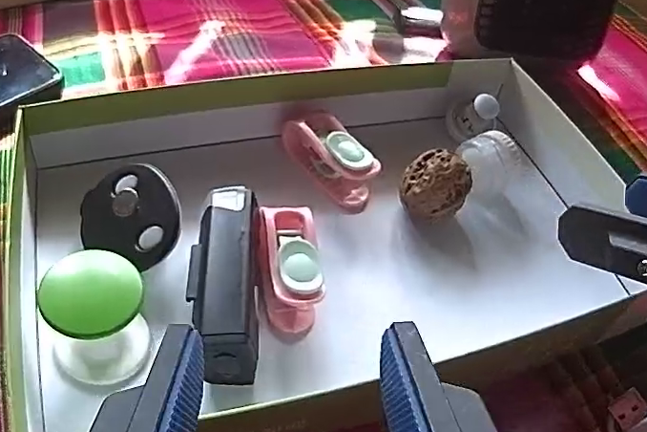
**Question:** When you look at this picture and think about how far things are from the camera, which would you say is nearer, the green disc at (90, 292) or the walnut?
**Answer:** green disc

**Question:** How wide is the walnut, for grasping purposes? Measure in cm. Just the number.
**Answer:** 3.0

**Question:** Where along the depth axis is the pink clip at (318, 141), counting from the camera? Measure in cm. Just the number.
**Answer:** 24.5

